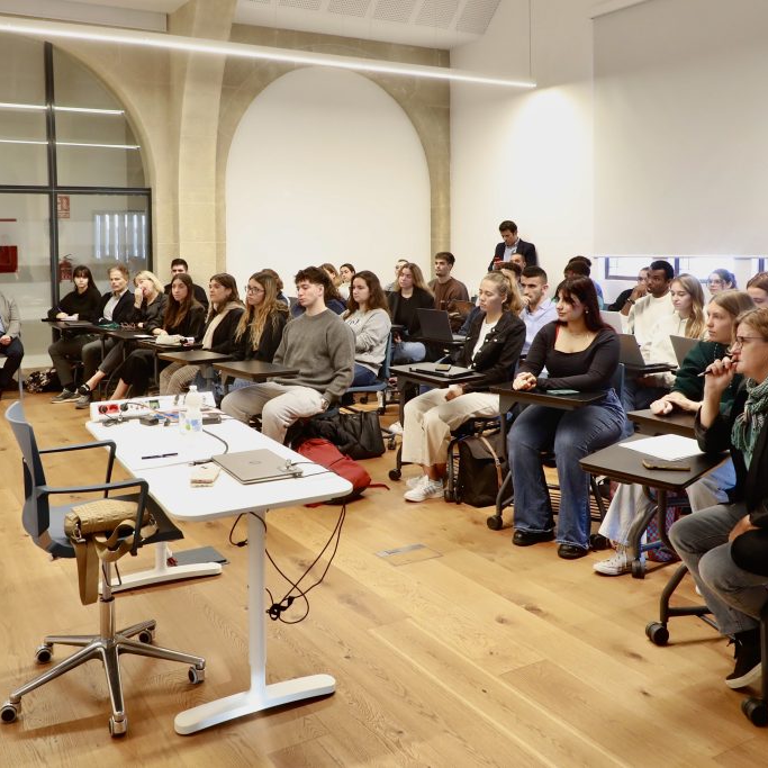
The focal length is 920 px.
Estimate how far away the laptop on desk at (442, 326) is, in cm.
703.5
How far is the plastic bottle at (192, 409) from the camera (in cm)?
369.1
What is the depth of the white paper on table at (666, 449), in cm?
353.9
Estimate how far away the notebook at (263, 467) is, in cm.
303.7
